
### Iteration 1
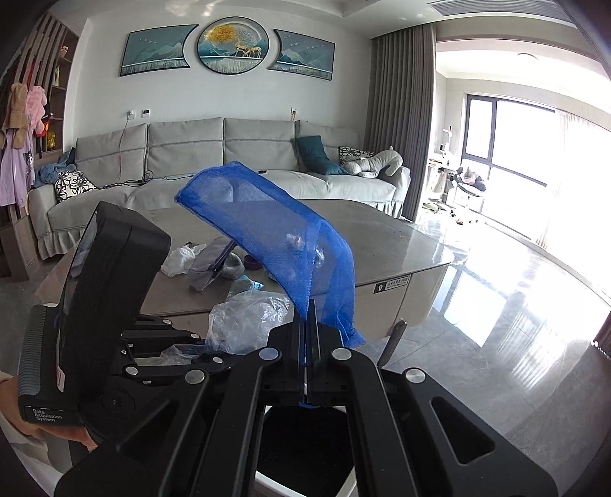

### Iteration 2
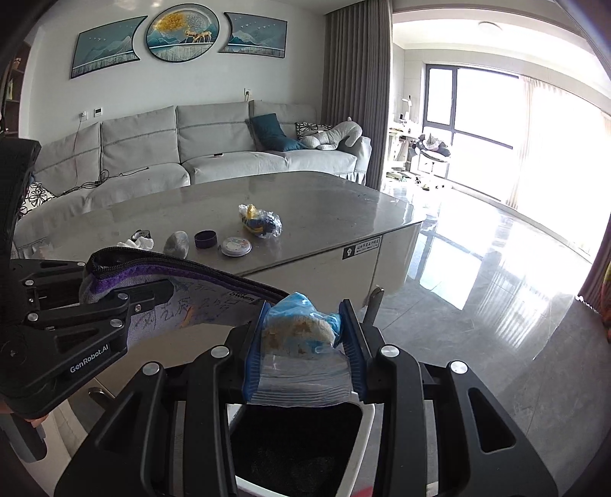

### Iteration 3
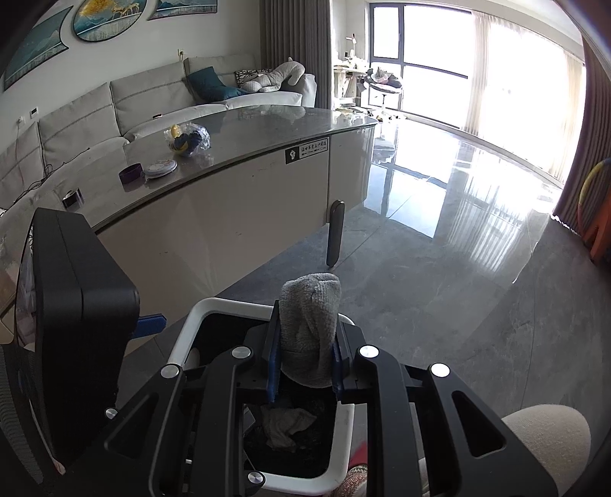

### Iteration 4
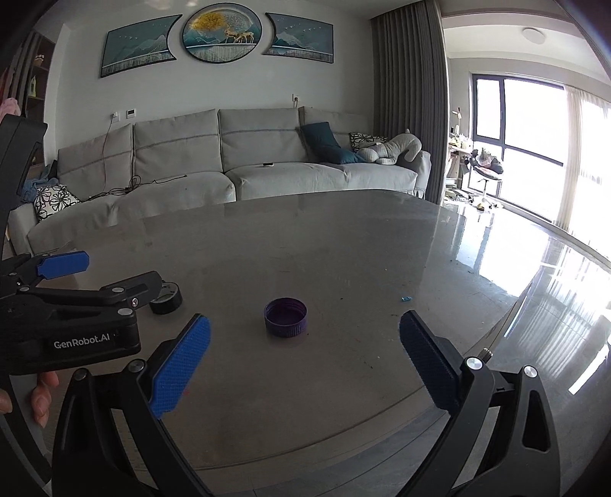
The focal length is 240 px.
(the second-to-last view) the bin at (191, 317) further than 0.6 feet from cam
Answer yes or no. yes
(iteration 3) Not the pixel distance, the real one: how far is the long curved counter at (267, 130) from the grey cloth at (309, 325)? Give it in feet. Roughly 1.5 feet in a straight line.
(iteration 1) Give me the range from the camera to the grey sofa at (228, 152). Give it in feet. 6.3 feet.
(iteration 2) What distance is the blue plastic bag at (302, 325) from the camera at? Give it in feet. 0.3 feet.
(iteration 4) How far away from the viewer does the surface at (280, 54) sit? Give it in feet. Looks like 5.6 feet.
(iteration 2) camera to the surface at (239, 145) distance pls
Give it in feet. Roughly 6.4 feet.
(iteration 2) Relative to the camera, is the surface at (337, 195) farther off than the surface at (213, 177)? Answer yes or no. no
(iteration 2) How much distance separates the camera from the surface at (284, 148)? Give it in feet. 6.1 feet.
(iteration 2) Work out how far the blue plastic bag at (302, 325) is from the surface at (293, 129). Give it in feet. Approximately 8.3 feet.
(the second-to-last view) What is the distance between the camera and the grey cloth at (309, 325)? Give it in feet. I'd say 0.3 feet.
